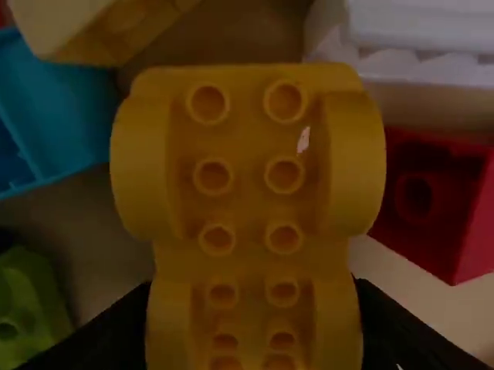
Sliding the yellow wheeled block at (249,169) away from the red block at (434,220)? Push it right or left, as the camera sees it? left
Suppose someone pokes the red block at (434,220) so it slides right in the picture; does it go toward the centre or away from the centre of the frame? away from the centre
